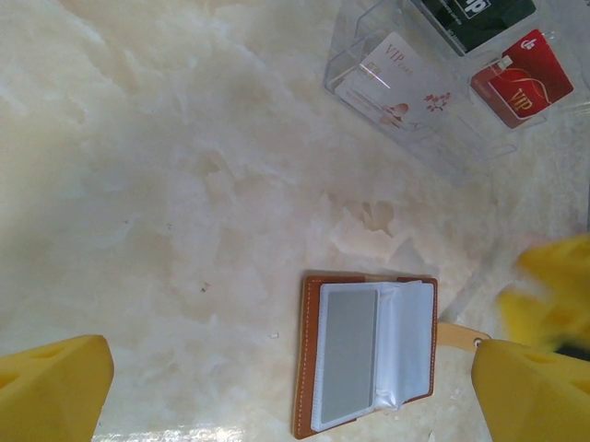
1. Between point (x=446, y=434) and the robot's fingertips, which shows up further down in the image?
point (x=446, y=434)
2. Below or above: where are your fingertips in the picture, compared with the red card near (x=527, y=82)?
below
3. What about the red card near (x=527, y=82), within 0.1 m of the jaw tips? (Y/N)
N
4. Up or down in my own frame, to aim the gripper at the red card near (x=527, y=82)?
up
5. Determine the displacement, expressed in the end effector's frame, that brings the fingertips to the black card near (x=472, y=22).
0.127 m right / 0.089 m up / 0.223 m forward
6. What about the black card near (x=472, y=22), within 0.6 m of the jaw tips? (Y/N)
Y
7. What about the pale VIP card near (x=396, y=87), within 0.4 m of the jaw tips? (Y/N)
Y
